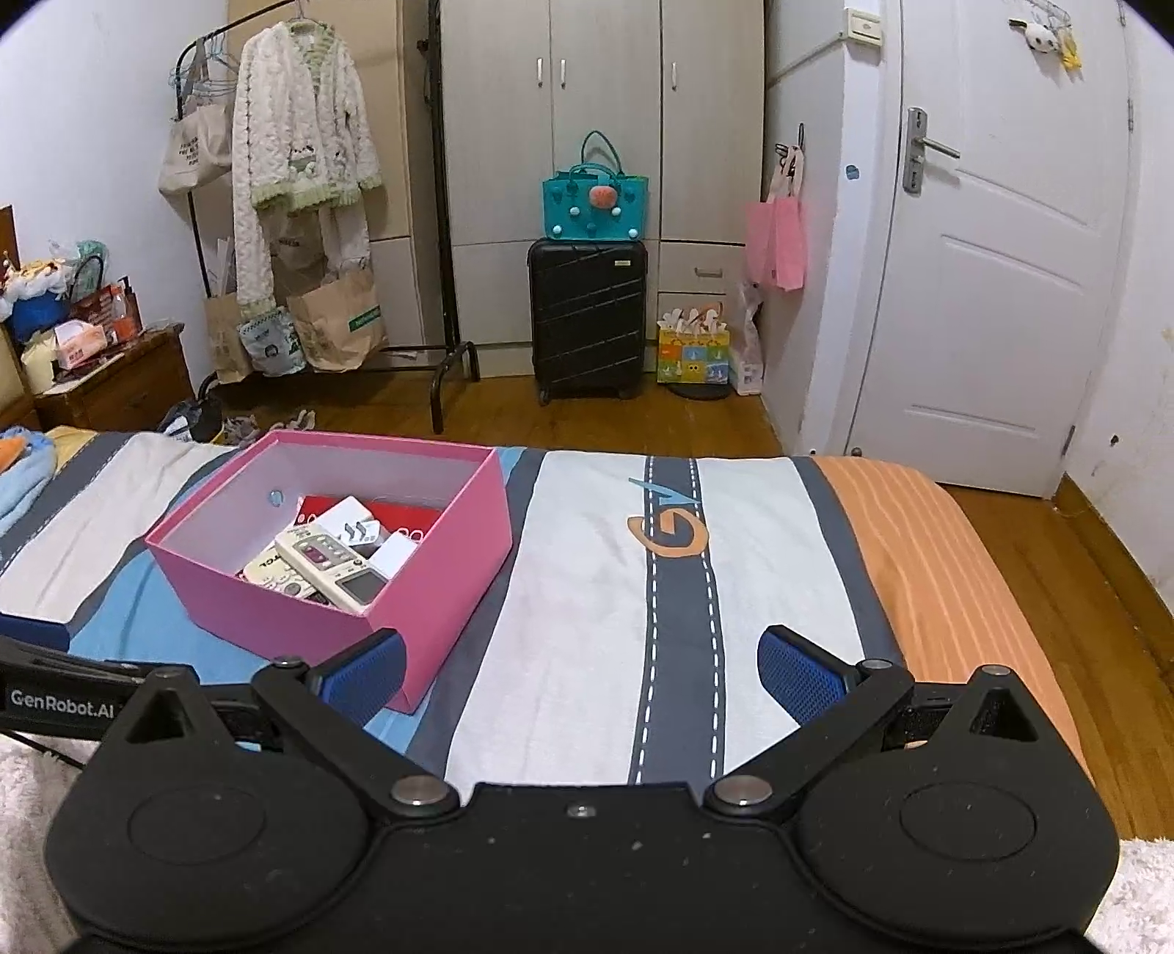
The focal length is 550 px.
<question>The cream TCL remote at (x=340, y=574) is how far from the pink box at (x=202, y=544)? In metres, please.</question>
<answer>0.183</answer>
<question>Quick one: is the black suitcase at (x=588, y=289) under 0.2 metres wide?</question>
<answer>no</answer>
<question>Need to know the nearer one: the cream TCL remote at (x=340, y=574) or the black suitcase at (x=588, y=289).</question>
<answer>cream TCL remote</answer>
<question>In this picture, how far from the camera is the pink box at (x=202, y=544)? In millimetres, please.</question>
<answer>465</answer>
